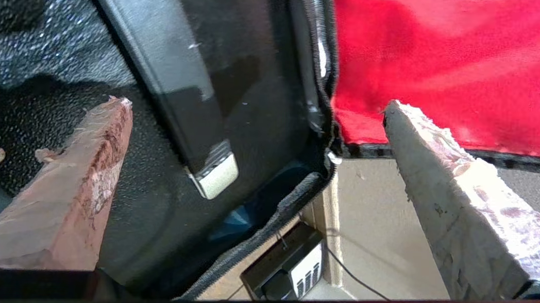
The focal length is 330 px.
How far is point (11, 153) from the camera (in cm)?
14.5
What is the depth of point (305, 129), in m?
0.26
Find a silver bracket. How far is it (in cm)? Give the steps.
Pixel: (211, 175)
Endpoints: (195, 185), (238, 171)
Size in pixels = √((238 − 195)² + (185 − 171)²) = 45 px
True size ≈ 3.3 cm
Depth = focal length × true size / size in pixels = 330 × 3.3 / 45 = 24.2 cm
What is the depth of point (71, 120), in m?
0.15
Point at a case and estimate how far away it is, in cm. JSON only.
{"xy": [31, 50], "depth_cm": 13.3}
